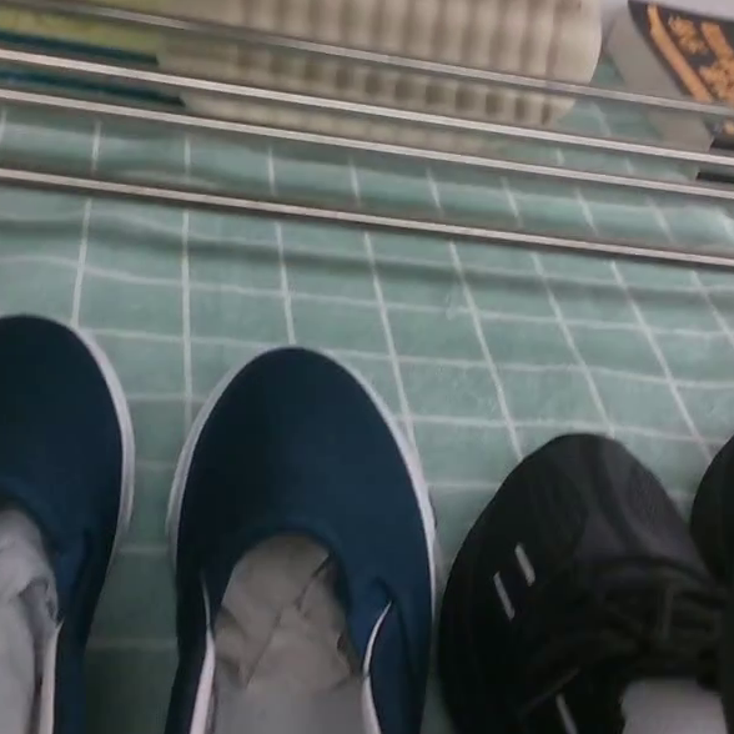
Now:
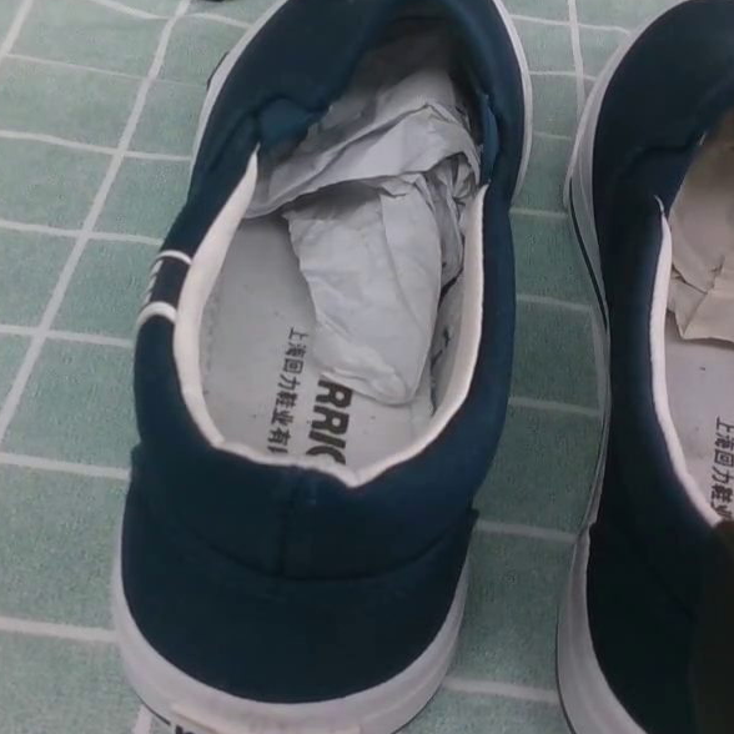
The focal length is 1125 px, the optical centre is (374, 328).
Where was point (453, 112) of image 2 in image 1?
[36, 548]
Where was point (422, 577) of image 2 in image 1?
out of view
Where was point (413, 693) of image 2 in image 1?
out of view
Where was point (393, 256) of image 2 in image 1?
out of view
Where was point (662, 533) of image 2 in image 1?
out of view
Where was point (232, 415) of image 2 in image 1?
out of view
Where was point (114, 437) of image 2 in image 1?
out of view
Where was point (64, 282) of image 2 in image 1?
out of view
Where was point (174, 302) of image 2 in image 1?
out of view
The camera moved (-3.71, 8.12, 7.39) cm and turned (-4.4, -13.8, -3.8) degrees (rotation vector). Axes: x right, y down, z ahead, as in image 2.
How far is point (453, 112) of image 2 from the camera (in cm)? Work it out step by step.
In image 1: (36, 548)
Lens distortion: small
With the camera's turn undone = (36, 548) rotated by (4.4, 13.8, 3.8) degrees = (308, 439)
Parallax in y = 439 - 112 = 327 px
Pixels from centre = 439 - 328 = 111 px
Depth = (focal length · move down - pixels from centre · move ahead) / parallax = (1125 · 8.12 - 111 · 7.39) / 327 = (9135 - 820.29) / 327 = 8314.71 / 327 = 25.4 cm
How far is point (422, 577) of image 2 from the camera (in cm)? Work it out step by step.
In image 1: out of view, so can't triangulate
Depth ≈ 19.6 cm
